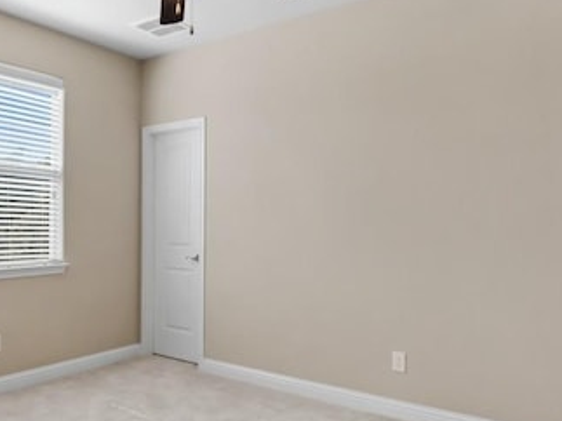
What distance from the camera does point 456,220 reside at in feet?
11.2

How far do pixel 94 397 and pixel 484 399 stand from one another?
8.17 feet

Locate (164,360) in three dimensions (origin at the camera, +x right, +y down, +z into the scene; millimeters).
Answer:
(-1040, 1333, 4667)

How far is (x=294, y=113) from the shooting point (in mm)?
4046

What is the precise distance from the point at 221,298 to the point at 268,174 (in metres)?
1.08

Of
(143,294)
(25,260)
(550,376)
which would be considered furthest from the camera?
(143,294)

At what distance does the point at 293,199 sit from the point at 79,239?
1788mm

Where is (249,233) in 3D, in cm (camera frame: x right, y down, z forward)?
(-26, 19, 426)

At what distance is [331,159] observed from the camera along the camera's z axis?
3894mm

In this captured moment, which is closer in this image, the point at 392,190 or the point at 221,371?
the point at 392,190

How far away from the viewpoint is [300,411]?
3599 mm

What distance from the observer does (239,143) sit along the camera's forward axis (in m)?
4.32

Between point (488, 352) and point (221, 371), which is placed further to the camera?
point (221, 371)

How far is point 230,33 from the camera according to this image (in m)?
4.34

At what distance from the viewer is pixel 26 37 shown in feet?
12.7

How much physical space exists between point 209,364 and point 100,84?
254cm

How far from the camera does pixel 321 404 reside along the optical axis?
148 inches

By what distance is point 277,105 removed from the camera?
4.13m

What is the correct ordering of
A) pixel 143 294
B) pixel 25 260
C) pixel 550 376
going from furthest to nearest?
pixel 143 294 > pixel 25 260 > pixel 550 376

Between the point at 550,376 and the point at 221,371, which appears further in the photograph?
the point at 221,371

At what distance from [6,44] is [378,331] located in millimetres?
3295

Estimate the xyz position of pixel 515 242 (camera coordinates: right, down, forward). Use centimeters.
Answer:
(128, 18, 323)

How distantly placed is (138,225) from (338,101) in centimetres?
215
